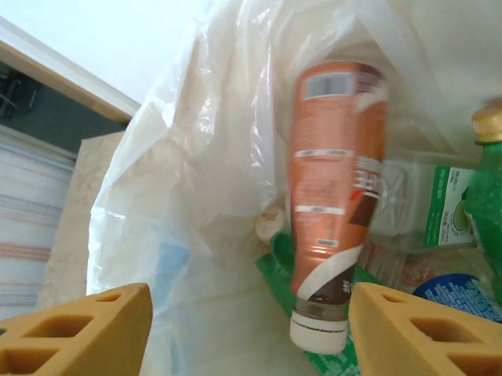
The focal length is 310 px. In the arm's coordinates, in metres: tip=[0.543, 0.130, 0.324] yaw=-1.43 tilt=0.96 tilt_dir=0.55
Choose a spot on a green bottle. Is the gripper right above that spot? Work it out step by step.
Green bottle: at (483, 203)
Spot straight below the gripper: (329, 302)
Gap right in the picture ≈ 0.085 m
Gap up in the picture ≈ 0.060 m
Picture right, in the arm's axes = (cos(yaw), sin(yaw)) = (cos(-1.43), sin(-1.43)) = (0.140, -0.990)
Picture up, in the arm's axes = (-sin(yaw), cos(yaw)) = (0.990, 0.140)
Move = gap right * picture right + gap up * picture up = 0.085 * (0.140, -0.990) + 0.060 * (0.990, 0.140) = (0.071, -0.076) m
Goal = tip + move = (0.543, 0.130) + (0.071, -0.076) = (0.614, 0.054) m
Distance to move = sqrt(0.071^2 + (-0.076)^2) = 0.104 m
Lined up (within 0.02 m)? 0.104 >= 0.02, so no
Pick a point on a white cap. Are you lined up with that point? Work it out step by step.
White cap: at (316, 336)
Spot straight below the gripper: (329, 302)
Gap right in the picture ≈ -0.009 m
Gap up in the picture ≈ -0.017 m
Picture right, in the arm's axes = (cos(yaw), sin(yaw)) = (cos(-1.43), sin(-1.43)) = (0.140, -0.990)
Picture up, in the arm's axes = (-sin(yaw), cos(yaw)) = (0.990, 0.140)
Move = gap right * picture right + gap up * picture up = -0.009 * (0.140, -0.990) + (-0.017) * (0.990, 0.140) = (-0.018, 0.007) m
Goal = tip + move = (0.543, 0.130) + (-0.018, 0.007) = (0.525, 0.137) m
Distance to move = sqrt((-0.018)^2 + 0.007^2) = 0.019 m
Lined up (within 0.02 m)? 0.019 < 0.02, so yes
